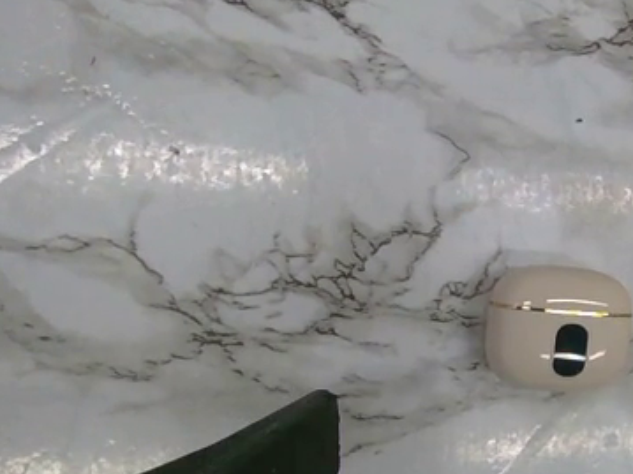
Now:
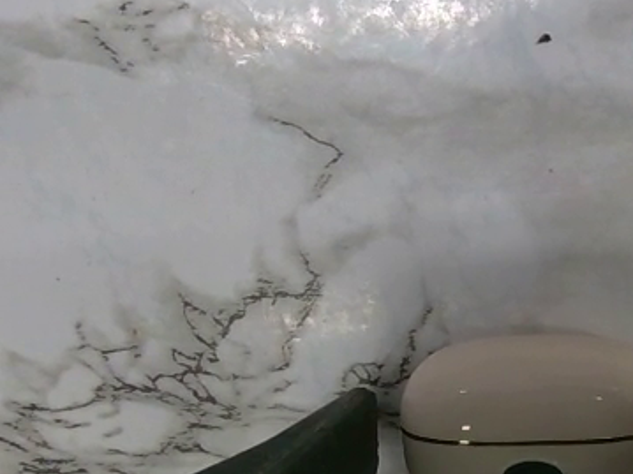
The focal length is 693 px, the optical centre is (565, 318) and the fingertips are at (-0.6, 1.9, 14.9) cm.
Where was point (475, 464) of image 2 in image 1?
[544, 323]
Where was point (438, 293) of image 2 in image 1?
[506, 243]
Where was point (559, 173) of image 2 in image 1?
[577, 187]
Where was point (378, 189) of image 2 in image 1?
[485, 180]
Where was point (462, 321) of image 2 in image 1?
[516, 261]
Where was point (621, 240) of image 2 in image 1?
[602, 227]
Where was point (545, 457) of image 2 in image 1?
[580, 321]
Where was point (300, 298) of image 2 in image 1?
[427, 236]
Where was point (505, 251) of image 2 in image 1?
[545, 224]
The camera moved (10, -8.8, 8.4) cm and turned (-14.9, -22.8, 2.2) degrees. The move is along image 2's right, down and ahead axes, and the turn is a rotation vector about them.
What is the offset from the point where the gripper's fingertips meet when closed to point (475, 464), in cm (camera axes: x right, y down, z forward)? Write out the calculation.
In image 1: (544, 323)
Lens distortion: small
With the camera's turn undone = (544, 323) rotated by (14.9, 22.8, -2.2) degrees = (834, 125)
Disparity in x = 834 − 475 = 359 px
Pixels from centre = 834 − 565 = 269 px
Depth = (focal length × move right − pixels from centre × move ahead) / disparity = (693 × 10 − 269 × 8.4) / 359 = (6930 − 2259.6) / 359 = 4670.4 / 359 = 13.0 cm
Right of the camera = (x − centre x) × depth / focal length = (475 − 565) × 13.0 / 693 = -1.7 cm
Down from the camera = (y − centre y) × depth / focal length = (464 − 318) × 13.0 / 693 = 2.7 cm
Offset = (right, down, depth) − fingertips = (-1.7, 2.7, 13.0) − (-0.6, 1.9, 14.9) = (-1.1, 0.8, -1.9) cm
If I closed now, would that point be between the fingertips? yes
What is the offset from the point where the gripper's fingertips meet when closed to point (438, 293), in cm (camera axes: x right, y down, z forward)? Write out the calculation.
In image 1: (506, 243)
Lens distortion: small
With the camera's turn undone = (506, 243) rotated by (14.9, 22.8, -2.2) degrees = (789, 37)
Disparity in x = 789 − 438 = 351 px
Pixels from centre = 789 − 565 = 224 px
Depth = (focal length × move right − pixels from centre × move ahead) / disparity = (693 × 10 − 224 × 8.4) / 351 = (6930 − 1881.6) / 351 = 5048.4 / 351 = 14.4 cm
Right of the camera = (x − centre x) × depth / focal length = (438 − 565) × 14.4 / 693 = -2.6 cm
Down from the camera = (y − centre y) × depth / focal length = (293 − 318) × 14.4 / 693 = -0.5 cm
Offset = (right, down, depth) − fingertips = (-2.6, -0.5, 14.4) − (-0.6, 1.9, 14.9) = (-2.0, -2.4, -0.5) cm
If I closed now, would that point be between the fingertips? no
